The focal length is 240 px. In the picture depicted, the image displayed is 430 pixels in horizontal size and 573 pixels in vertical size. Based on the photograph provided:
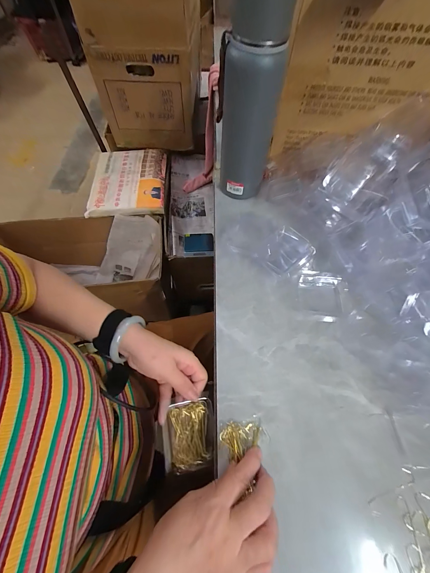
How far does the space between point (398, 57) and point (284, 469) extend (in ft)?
1.851

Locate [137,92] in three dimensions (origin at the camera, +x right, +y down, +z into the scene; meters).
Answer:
(-0.275, -0.692, 0.844)

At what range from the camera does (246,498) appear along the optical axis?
23.0 centimetres

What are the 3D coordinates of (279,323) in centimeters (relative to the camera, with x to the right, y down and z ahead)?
(9.7, 5.5, 35.4)

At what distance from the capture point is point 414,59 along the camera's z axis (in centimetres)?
33.3

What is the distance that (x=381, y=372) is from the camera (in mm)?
318

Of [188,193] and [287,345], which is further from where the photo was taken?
[188,193]

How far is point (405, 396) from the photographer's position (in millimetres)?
304

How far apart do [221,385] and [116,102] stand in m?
1.048

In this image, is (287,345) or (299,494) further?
(287,345)

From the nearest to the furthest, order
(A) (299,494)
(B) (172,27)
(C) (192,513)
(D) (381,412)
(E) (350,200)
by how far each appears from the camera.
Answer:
(C) (192,513), (A) (299,494), (D) (381,412), (E) (350,200), (B) (172,27)

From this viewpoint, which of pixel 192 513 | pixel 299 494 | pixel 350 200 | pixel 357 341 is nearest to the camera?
pixel 192 513

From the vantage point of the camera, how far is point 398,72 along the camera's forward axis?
1.141ft

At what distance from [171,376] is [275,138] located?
45.7 cm

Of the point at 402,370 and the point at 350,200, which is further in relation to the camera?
the point at 350,200

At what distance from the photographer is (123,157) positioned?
979mm

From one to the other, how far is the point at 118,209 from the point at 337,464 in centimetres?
89.9

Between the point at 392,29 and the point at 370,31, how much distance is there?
0.026m

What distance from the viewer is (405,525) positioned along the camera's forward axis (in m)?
0.249

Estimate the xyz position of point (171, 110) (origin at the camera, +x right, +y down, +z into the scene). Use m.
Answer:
(-0.164, -0.669, 0.902)

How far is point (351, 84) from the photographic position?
0.367m

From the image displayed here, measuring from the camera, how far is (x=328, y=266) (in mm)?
399

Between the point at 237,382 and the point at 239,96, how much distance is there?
0.403 meters
